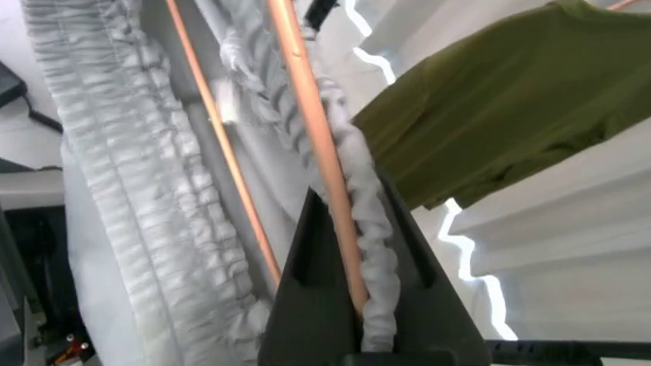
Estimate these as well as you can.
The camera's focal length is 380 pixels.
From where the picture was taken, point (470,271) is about 148 centimeters away.
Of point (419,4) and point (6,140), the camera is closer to point (6,140).
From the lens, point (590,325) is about 123 centimeters away.
